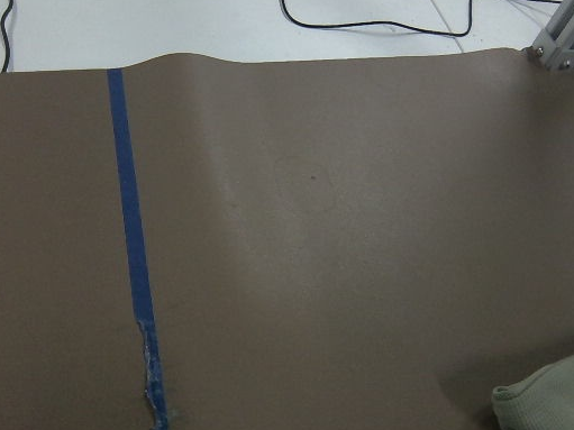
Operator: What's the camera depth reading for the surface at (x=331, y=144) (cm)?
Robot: approx. 38.0 centimetres
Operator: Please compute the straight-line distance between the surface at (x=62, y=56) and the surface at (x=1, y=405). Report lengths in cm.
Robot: approx. 38.1 centimetres
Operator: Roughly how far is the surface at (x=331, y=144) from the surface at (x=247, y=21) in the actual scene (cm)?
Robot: approx. 29.6 centimetres
